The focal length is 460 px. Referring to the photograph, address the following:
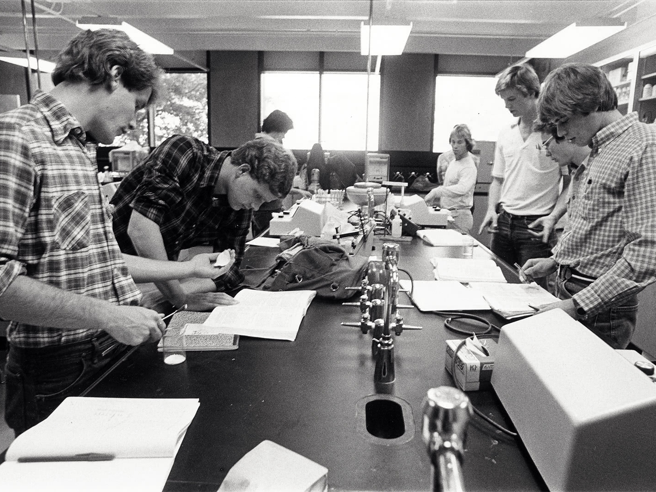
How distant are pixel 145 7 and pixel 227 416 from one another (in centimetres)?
686

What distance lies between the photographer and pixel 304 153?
795 centimetres

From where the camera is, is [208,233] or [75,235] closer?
[75,235]

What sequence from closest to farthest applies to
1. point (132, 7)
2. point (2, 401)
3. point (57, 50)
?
point (2, 401) < point (132, 7) < point (57, 50)

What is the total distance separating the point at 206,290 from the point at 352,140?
6.79 meters

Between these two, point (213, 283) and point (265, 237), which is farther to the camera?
point (265, 237)

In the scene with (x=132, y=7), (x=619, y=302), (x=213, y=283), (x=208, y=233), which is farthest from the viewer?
(x=132, y=7)

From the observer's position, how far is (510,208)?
3.01 m

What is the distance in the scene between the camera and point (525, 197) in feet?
9.63

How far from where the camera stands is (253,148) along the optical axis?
2.01m

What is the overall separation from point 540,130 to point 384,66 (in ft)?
18.6

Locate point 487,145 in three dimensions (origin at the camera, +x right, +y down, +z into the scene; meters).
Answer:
(2.53, -1.60, 7.35)

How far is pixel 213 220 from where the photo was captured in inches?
82.9

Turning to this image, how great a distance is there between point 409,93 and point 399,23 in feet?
15.2

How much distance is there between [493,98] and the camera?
7.90m

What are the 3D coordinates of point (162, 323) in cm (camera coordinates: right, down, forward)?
(-45, 21, 125)

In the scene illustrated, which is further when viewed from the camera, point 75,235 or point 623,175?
point 623,175

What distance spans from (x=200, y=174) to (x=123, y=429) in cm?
129

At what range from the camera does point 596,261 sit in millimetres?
1643

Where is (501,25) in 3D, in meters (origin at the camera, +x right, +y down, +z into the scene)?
(2.50, -3.17, 6.68)

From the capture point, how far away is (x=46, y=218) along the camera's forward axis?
1.17 meters

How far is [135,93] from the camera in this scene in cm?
144

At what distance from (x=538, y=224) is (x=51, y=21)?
24.6 ft
